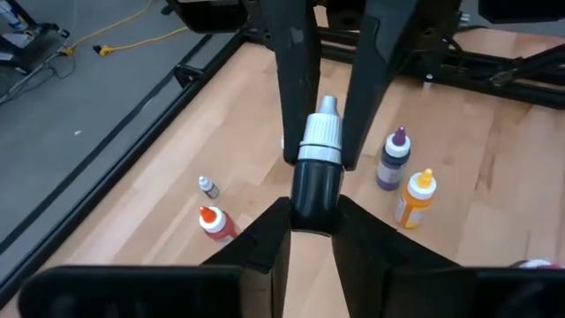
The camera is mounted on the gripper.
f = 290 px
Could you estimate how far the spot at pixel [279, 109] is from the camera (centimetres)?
around 54 centimetres
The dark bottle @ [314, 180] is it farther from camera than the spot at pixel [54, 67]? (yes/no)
no
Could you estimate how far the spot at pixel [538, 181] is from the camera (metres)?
around 0.38 metres
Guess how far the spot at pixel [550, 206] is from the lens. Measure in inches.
around 14 inches
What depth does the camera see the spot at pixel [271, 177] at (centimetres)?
around 46 centimetres
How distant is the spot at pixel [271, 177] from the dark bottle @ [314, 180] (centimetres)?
around 36 centimetres
